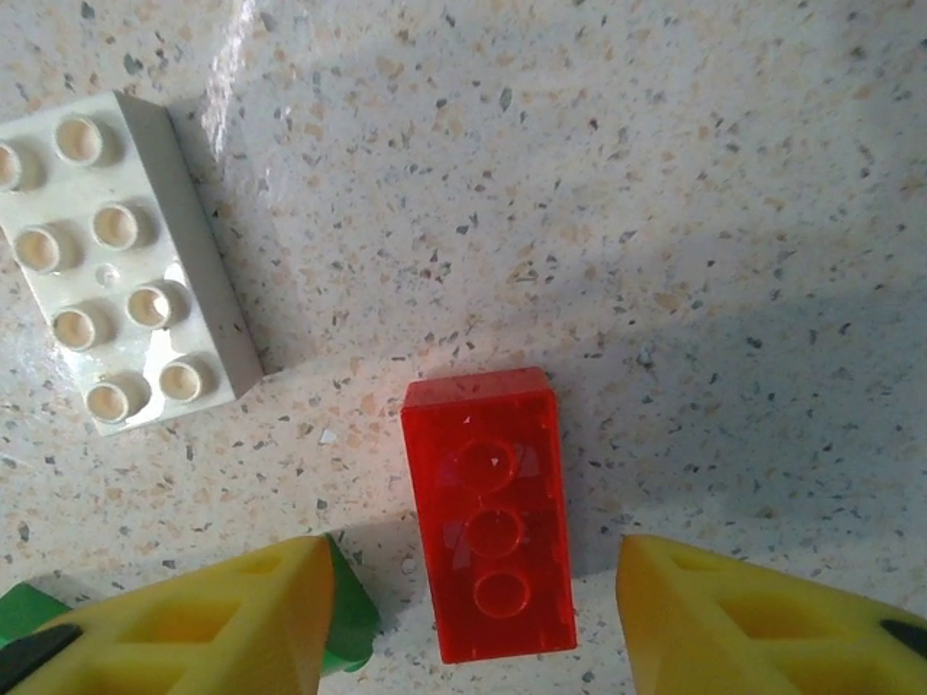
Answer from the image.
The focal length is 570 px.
The red lego at (490, 533) is not as close as the green lego at (349, 632) to which side edge of the photo, left or right?
Left.
Of the cream-white lego at (123, 261) or the red lego at (490, 533), which would a left-moving sweep hit last?
The cream-white lego.
If the green lego at (349, 632) is struck on the side facing away from the cream-white lego at (123, 261), which way does it get knocked from the camera's view, left or right?
Left.
